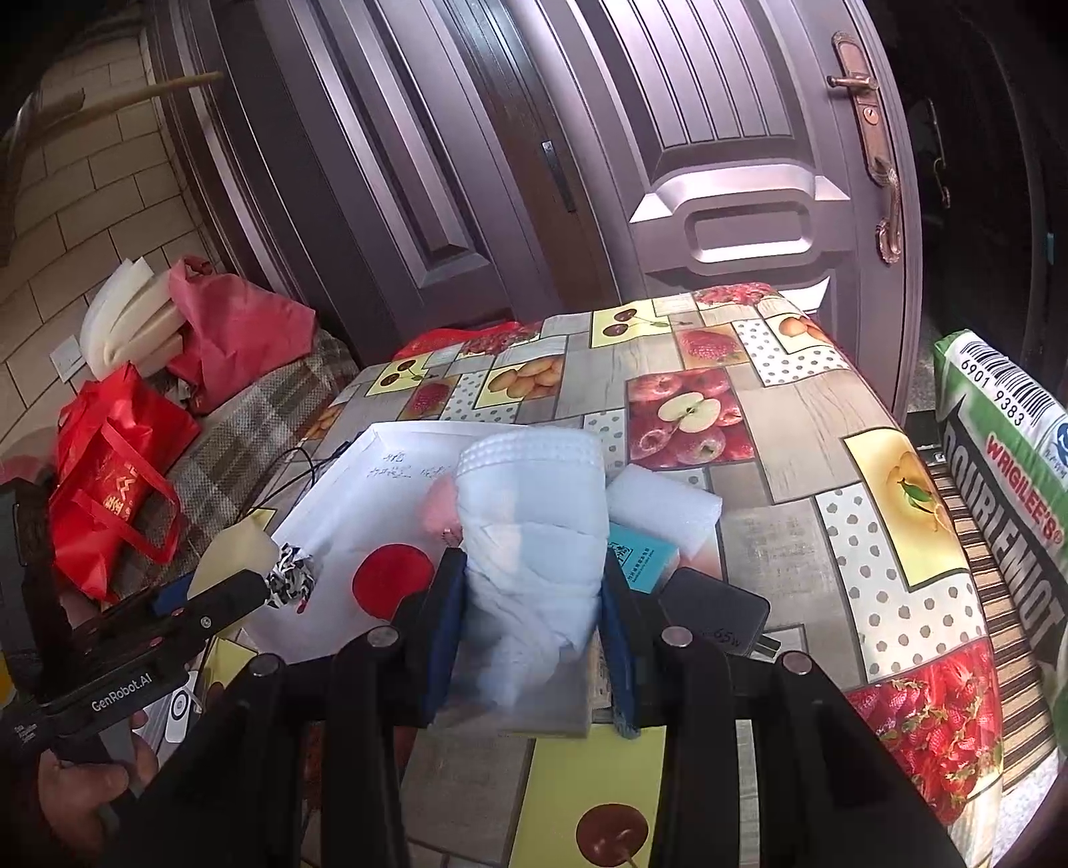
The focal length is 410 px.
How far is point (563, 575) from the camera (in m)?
0.095
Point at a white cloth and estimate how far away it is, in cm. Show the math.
Position in the image: (532, 507)
Edges: (467, 569), (603, 562)
Span in the image = sqrt((603 - 467)**2 + (569 - 562)**2) = 136 px
Real span ~ 3.5 cm
Depth = focal length * real span / span in the image = 410 * 3.5 / 136 = 10.6 cm
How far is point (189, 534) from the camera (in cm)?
52.8
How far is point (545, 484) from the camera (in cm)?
10.2
